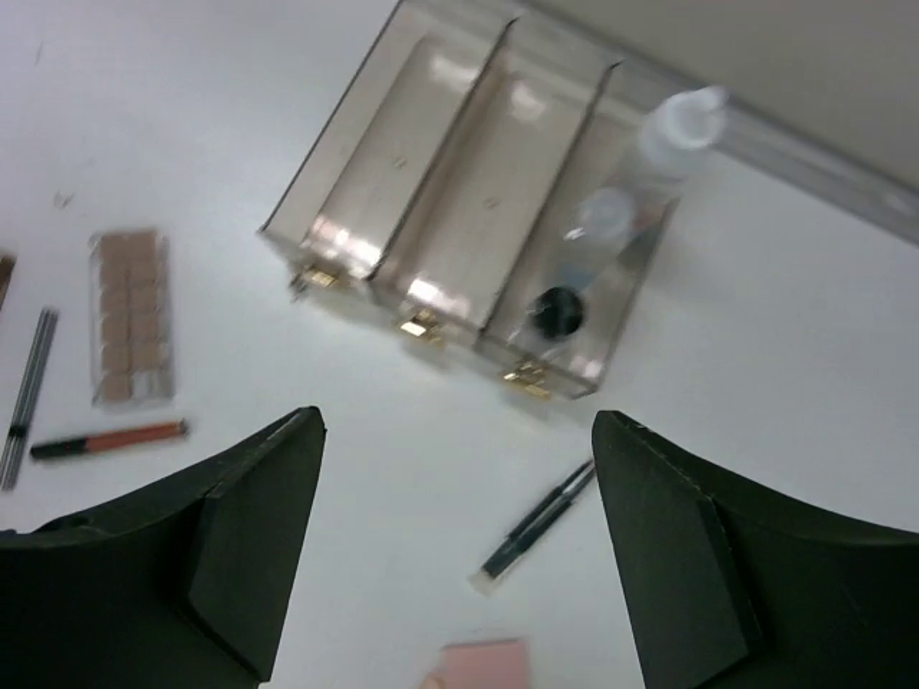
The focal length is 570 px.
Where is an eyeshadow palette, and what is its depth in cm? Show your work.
Pixel: (132, 343)
Edge pixels: (129, 232), (134, 404)
Apparent size = sqrt((134 - 129)**2 + (404 - 232)**2) = 172 px
Physical size ~ 12.8 cm
Depth = focal length * physical size / apparent size = 570 * 12.8 / 172 = 42.4 cm
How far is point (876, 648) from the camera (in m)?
0.052
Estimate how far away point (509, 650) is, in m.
0.371
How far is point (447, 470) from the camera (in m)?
0.397
